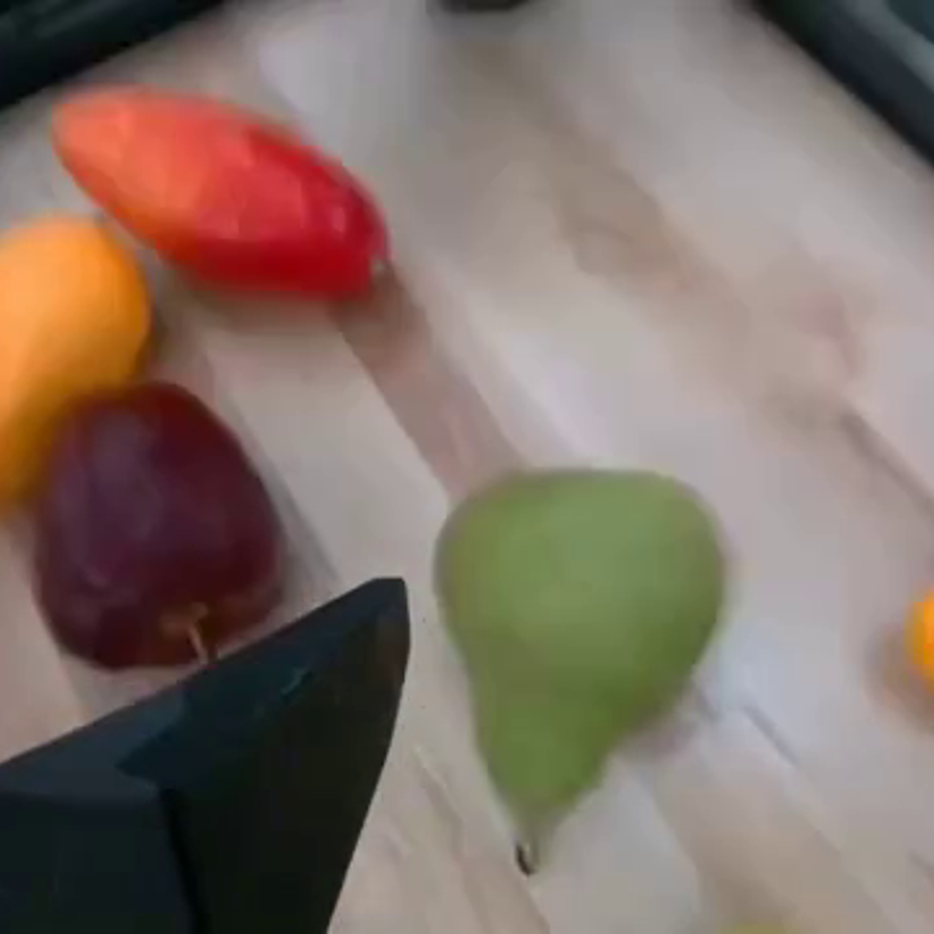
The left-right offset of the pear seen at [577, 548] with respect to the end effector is 1.5 centimetres to the left.
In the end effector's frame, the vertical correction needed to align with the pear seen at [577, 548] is 3.4 centimetres down.
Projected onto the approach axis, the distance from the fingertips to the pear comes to 9.0 centimetres.
